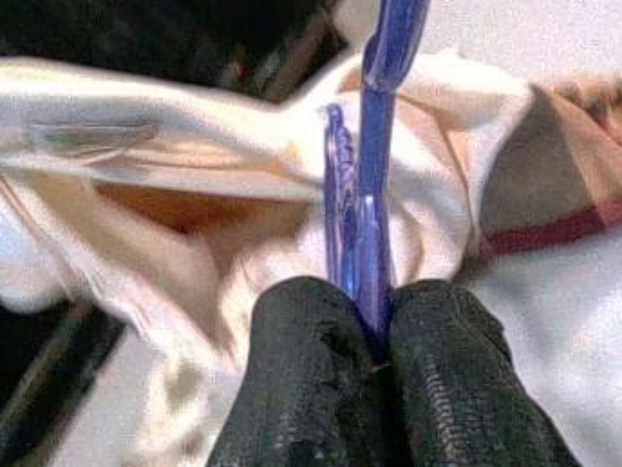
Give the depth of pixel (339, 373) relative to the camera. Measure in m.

0.071 metres

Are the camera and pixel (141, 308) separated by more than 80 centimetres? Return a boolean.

false

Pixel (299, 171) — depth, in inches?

10.5 inches

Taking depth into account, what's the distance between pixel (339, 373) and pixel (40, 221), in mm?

256 millimetres

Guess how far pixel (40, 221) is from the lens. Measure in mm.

300 millimetres

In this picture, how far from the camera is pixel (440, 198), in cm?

27.5 centimetres

